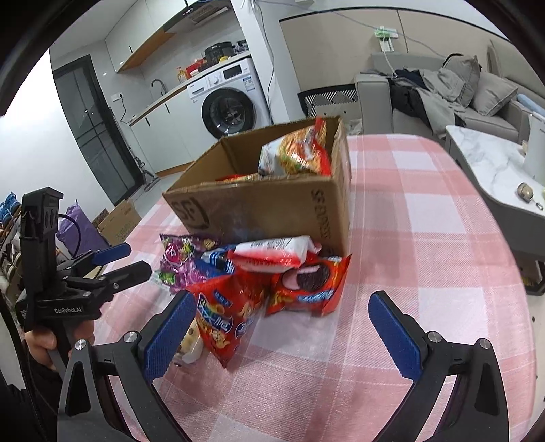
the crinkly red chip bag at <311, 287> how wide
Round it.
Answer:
I'd estimate 7 cm.
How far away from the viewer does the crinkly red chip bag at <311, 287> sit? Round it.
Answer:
19 cm.
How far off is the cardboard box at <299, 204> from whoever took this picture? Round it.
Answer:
It's 19 cm away.
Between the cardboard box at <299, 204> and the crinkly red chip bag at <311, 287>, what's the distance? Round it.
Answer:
Approximately 8 cm.
